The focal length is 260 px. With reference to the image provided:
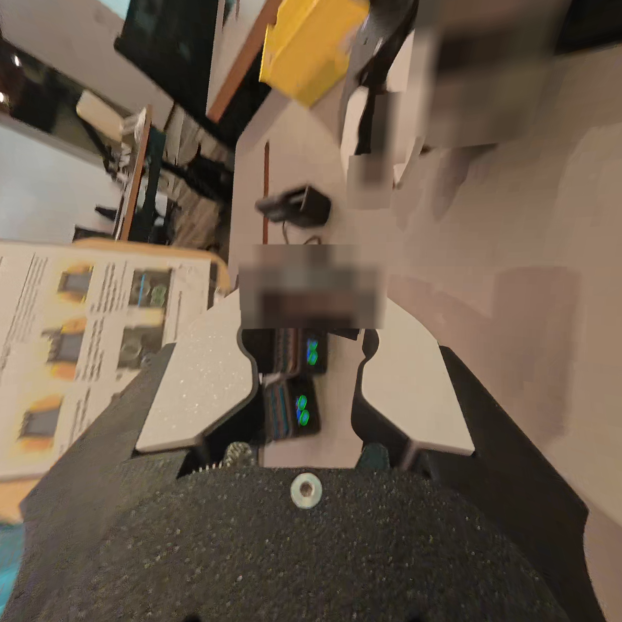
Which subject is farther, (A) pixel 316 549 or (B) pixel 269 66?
(B) pixel 269 66

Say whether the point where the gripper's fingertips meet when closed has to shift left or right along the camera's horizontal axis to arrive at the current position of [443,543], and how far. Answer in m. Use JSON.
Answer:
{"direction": "right", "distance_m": 0.023}

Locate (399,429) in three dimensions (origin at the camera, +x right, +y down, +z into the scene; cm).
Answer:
(2.2, 2.9, 6.4)

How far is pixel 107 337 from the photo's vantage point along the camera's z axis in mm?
349

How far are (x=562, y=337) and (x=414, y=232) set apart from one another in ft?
0.534

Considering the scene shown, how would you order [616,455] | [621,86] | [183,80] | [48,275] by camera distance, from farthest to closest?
[183,80], [48,275], [621,86], [616,455]

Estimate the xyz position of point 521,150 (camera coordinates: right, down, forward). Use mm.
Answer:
(186, -142, 230)

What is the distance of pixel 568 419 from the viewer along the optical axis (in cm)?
18.0

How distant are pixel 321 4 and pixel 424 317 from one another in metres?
0.430

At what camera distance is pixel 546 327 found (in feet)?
0.649

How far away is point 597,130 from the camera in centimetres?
19.6

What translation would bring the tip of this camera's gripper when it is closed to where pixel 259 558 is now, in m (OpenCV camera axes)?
(-0.007, 0.048, -0.103)

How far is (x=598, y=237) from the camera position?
0.185 meters

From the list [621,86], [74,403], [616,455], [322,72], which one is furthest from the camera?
[322,72]

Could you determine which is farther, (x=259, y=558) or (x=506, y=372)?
(x=506, y=372)

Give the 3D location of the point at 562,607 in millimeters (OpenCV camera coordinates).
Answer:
(38, 45, 40)

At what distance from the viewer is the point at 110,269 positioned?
1.233 ft

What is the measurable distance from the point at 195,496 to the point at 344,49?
1.849 feet

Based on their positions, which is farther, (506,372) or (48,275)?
(48,275)

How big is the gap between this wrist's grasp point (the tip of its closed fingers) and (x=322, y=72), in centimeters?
48.3

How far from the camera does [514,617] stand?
36mm

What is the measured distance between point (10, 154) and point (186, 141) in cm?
232.7

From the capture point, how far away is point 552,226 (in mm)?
205

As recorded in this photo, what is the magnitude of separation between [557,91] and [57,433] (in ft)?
1.986

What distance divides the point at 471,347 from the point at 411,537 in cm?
22.6

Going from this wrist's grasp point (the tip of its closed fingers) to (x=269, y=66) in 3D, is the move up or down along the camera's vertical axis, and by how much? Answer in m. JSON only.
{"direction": "up", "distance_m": 0.418}

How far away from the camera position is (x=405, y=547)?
0.139 feet
